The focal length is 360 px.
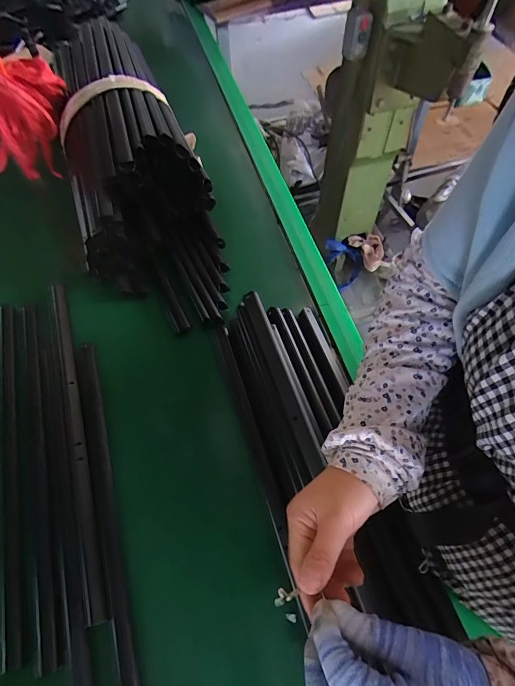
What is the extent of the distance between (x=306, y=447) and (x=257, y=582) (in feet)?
0.664

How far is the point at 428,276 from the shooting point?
34.7 centimetres

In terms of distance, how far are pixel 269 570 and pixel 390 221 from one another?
1.725 m

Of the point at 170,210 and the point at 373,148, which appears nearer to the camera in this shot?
the point at 170,210

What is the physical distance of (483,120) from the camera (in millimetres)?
1963

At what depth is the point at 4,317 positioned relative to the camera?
63.8 cm

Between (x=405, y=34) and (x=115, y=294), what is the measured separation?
87.3cm

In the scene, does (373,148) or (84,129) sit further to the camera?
(373,148)

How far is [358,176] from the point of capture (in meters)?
1.270

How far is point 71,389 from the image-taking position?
0.517 m

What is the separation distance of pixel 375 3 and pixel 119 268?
82.2cm

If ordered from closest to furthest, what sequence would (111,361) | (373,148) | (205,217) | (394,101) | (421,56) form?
1. (111,361)
2. (205,217)
3. (421,56)
4. (394,101)
5. (373,148)

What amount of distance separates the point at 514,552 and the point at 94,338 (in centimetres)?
57.9

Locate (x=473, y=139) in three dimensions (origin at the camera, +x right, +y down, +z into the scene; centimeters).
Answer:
(102.9, -93.9, 199.5)

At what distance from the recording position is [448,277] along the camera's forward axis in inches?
12.89

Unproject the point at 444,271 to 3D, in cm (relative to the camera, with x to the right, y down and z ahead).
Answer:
(15.6, -5.4, 32.9)

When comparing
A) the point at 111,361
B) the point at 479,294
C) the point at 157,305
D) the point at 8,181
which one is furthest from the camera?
the point at 8,181

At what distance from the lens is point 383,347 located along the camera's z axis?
343mm

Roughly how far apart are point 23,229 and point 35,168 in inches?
5.24

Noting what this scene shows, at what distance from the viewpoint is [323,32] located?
2396 millimetres

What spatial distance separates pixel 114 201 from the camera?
1.973 feet

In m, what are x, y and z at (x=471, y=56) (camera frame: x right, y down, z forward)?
(0.400, -0.525, 0.813)

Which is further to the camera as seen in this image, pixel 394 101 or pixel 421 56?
pixel 394 101
